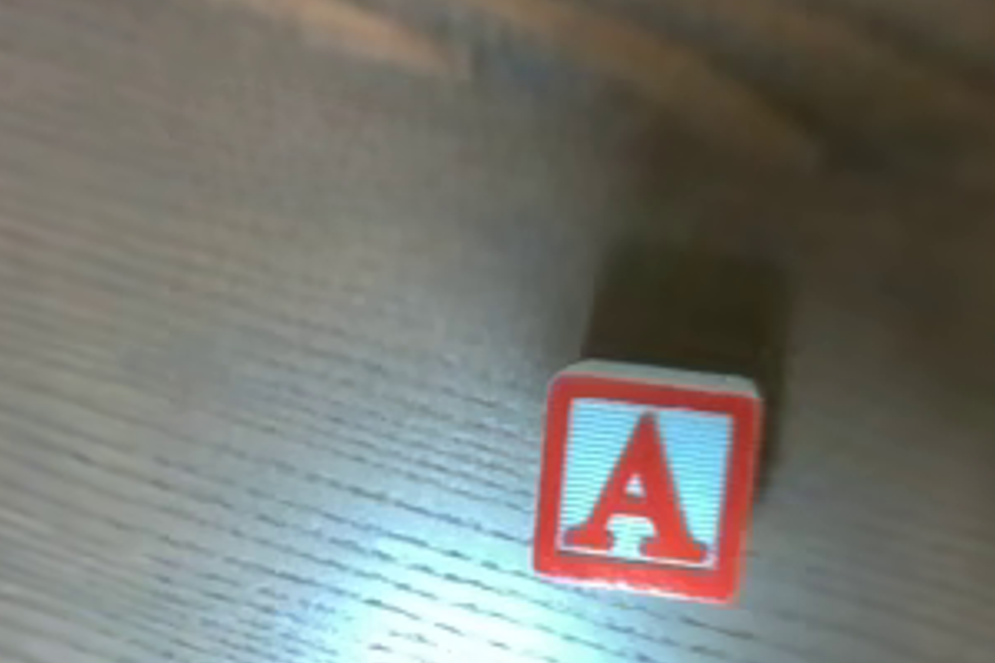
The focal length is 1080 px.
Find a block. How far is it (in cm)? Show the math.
Location: (655, 429)
Endpoints: (633, 589), (661, 369)
Size in pixels = √((661 - 633)² + (589 - 369)²) = 222 px
Physical size ≈ 3.1 cm
Distance = focal length × physical size / size in pixels = 1080 × 3.1 / 222 = 15.1 cm
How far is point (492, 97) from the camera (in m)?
0.175
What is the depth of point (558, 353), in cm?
18.0
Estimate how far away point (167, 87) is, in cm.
18.0
